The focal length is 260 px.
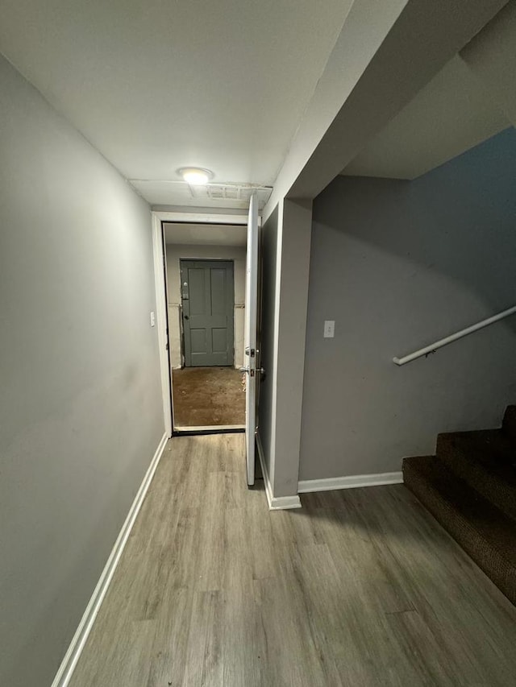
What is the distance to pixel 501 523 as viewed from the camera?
1.38 m

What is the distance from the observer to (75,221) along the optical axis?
104 cm

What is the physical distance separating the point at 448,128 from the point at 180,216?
5.78 ft

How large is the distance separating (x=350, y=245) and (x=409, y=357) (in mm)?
797

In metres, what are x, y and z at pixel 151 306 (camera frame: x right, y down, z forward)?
(-0.86, -0.30, 2.08)

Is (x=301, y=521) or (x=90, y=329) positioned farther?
(x=301, y=521)

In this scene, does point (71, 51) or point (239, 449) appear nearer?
point (71, 51)

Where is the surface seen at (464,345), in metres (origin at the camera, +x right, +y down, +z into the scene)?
(1.39, 0.02, 1.73)

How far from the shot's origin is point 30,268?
31.9 inches

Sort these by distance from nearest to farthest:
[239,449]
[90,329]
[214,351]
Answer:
[90,329] → [239,449] → [214,351]

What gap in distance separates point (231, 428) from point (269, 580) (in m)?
1.44

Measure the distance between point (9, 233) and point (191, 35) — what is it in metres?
0.72

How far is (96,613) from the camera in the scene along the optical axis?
1.11 metres

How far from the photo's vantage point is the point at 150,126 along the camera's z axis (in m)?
1.05

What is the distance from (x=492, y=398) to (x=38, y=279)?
8.76 ft

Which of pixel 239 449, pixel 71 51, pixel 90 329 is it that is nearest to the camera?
pixel 71 51

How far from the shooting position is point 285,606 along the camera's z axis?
116 cm

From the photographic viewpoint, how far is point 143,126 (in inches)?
41.4

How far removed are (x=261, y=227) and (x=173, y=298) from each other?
2.57m

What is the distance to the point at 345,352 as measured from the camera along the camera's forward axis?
1.63 metres

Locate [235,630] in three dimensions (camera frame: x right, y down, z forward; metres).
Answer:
(-0.10, 1.19, 1.08)

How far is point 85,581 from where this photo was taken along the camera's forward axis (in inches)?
42.6

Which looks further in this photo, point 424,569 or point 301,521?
point 301,521
